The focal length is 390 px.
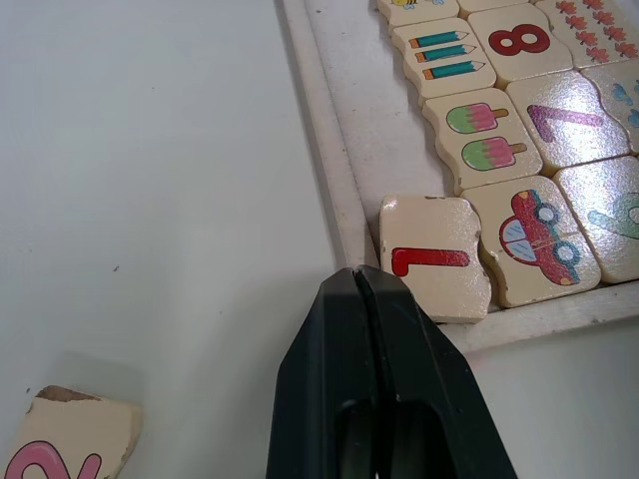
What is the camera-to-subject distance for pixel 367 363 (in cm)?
6.5

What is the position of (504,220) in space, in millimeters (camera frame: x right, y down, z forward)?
(53, -5, 113)

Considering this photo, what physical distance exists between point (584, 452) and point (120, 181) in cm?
15.0

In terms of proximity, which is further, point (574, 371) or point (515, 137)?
point (515, 137)

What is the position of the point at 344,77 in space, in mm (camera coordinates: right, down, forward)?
(9, -57, 141)

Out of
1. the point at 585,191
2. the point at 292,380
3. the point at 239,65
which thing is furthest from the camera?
the point at 239,65

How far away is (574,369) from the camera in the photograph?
0.098 metres

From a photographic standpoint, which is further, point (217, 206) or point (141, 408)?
point (217, 206)

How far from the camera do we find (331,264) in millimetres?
112

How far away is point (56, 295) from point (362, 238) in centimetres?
9.1

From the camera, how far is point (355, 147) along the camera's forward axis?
12.8 cm

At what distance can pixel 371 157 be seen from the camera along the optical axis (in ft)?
0.414

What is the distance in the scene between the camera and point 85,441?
9.4cm

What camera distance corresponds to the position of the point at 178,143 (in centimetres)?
13.4

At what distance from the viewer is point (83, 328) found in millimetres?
108

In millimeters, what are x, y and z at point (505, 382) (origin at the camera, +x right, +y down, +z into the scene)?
(46, 37, 98)

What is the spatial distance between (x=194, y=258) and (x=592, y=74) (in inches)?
5.72

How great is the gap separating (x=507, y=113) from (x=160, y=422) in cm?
13.7

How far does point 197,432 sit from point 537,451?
82 mm

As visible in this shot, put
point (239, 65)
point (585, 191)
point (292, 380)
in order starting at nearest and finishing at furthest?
point (292, 380)
point (585, 191)
point (239, 65)

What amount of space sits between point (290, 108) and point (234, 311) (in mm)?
73

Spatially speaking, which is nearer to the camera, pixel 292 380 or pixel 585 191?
pixel 292 380

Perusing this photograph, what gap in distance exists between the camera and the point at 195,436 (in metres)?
0.096
